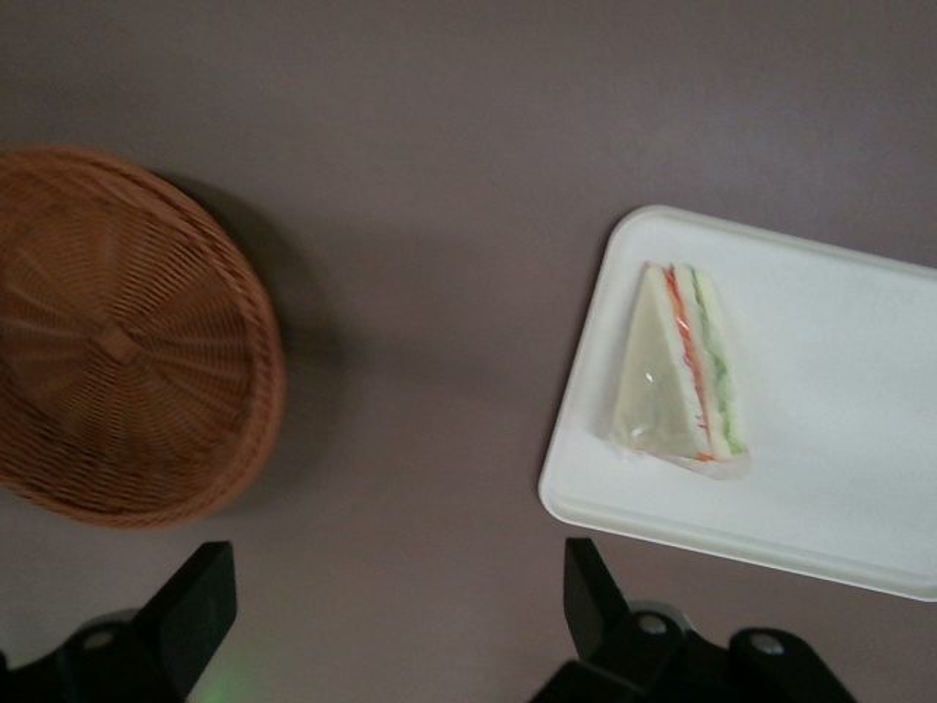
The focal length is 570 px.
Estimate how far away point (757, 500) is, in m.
0.479
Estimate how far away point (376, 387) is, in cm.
47.0
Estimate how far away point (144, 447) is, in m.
0.484
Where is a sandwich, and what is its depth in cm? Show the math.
Location: (681, 374)
Opposite edges: (674, 459), (708, 275)
Span in the image = √((708 − 674)² + (459 − 275)²) = 187 px
True span ≈ 14.2 cm
Distance = focal length × true span ÷ span in the image = 570 × 14.2 ÷ 187 = 43.3 cm
